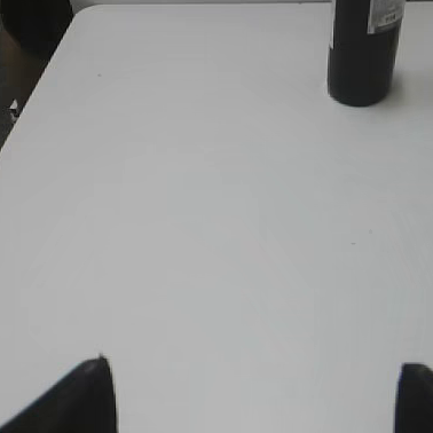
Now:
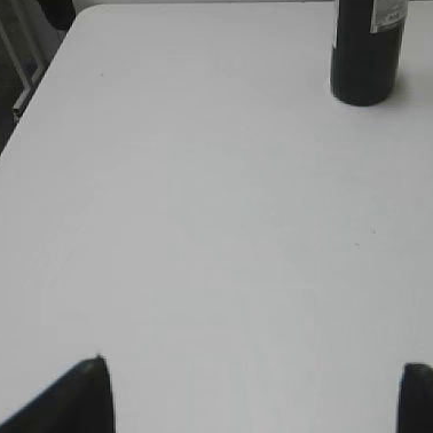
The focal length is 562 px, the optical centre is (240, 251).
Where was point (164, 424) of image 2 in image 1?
[161, 424]
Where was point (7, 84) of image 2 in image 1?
[5, 82]
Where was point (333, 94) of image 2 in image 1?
[330, 95]
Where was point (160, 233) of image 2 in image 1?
[158, 233]
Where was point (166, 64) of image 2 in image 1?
[163, 65]
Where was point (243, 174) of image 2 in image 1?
[240, 175]
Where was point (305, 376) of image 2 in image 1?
[301, 376]
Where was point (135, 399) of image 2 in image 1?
[132, 399]
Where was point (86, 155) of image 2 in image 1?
[83, 155]
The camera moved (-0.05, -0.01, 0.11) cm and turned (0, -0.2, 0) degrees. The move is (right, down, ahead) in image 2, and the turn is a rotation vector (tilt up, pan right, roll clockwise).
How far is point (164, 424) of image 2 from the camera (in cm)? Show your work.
Match in image 1: (161, 424)
Lens distortion: small
Without the rotation = (161, 424) rotated by (0, 0.2, 0) degrees = (163, 424)
Disparity in x = 163 − 164 = -1 px, too small to triangulate
Depth ≈ 34.5 cm
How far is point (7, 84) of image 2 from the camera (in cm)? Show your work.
Match in image 1: (5, 82)
Lens distortion: small
Without the rotation = (5, 82) rotated by (0, 0.2, 0) degrees = (7, 82)
Disparity in y = 82 − 84 = -2 px, too small to triangulate
Depth ≈ 187.9 cm
